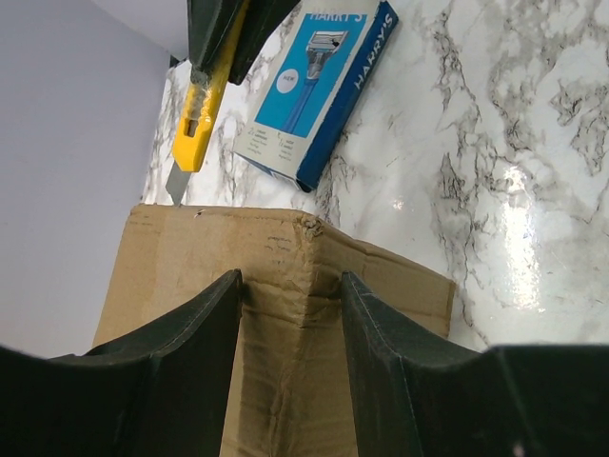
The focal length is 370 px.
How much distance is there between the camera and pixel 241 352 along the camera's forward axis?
5.76 inches

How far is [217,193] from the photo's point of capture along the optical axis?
486mm

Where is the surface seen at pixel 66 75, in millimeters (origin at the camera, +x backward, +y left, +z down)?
(-548, 358, -234)

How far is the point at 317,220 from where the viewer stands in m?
0.14

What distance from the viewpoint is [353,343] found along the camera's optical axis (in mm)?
114

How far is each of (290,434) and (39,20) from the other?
663 millimetres

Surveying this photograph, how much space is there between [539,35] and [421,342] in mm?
305

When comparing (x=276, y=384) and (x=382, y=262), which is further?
(x=382, y=262)

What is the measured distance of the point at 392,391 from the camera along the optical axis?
2.48 inches

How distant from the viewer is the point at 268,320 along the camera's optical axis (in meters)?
0.14

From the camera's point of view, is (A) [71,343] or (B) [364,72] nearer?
(B) [364,72]

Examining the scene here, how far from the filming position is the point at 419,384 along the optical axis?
0.164ft

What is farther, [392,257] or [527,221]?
[527,221]

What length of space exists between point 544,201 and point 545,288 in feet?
0.19

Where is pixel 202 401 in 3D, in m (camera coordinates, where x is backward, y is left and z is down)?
(-0.094, 0.027, 0.043)

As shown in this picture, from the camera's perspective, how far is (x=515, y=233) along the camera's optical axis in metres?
0.26

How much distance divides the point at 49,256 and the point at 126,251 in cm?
38.1
